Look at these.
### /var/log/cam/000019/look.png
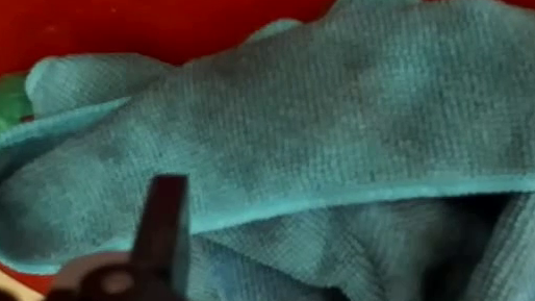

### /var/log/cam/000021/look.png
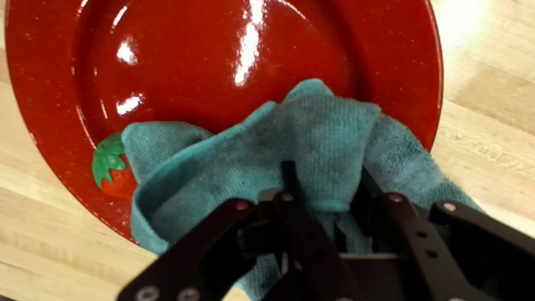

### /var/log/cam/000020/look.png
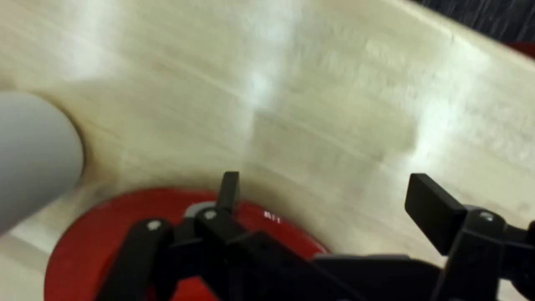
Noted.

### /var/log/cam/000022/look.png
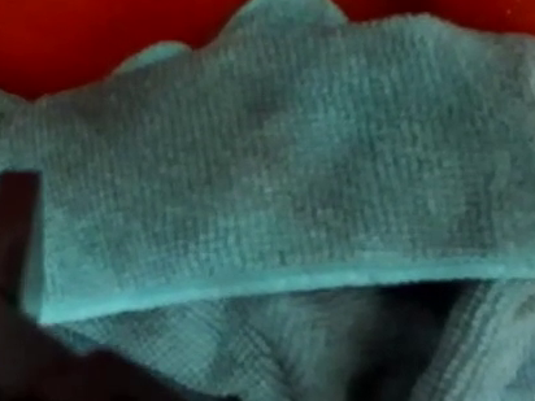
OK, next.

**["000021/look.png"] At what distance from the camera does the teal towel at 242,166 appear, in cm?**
16

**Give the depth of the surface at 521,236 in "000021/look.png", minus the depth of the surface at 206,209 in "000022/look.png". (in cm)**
-9

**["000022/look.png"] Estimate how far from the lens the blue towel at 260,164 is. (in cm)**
20

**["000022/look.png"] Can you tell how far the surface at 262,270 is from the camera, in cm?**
19

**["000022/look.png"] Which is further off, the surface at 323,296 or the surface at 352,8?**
surface at 352,8

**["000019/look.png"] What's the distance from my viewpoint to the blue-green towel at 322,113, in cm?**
21

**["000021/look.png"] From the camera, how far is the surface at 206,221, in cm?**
11

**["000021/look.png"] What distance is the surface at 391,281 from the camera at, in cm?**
8

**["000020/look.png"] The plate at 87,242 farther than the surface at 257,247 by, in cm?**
13

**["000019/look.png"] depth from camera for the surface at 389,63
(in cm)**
21

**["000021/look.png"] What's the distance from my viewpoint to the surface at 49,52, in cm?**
19

